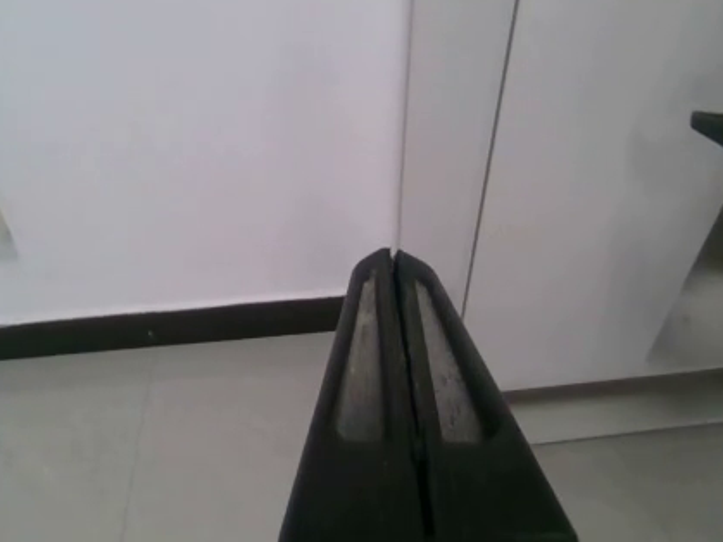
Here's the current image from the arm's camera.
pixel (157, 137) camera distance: 56.5 centimetres
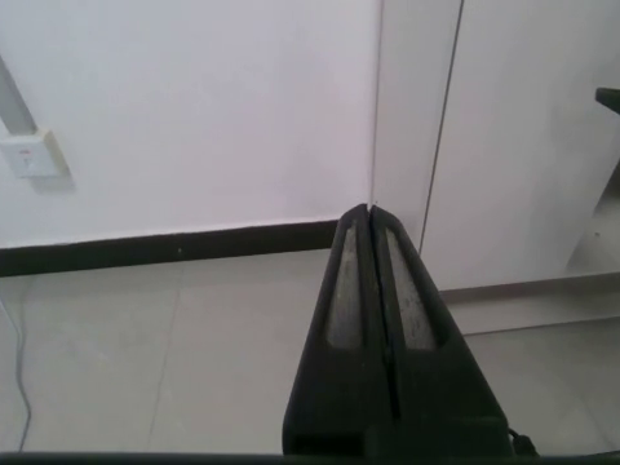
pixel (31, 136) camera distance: 55.0 centimetres
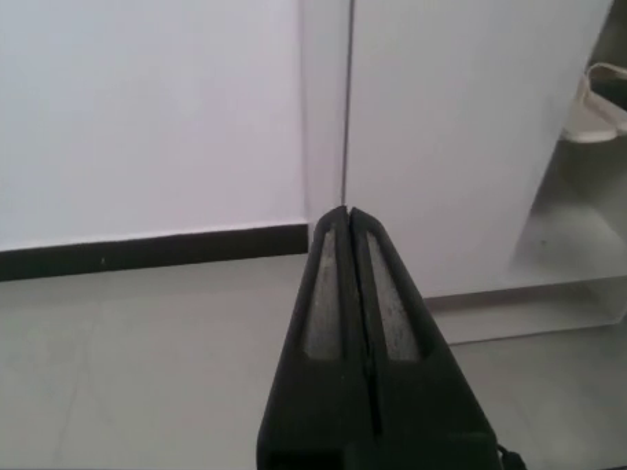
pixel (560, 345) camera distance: 62.2 centimetres
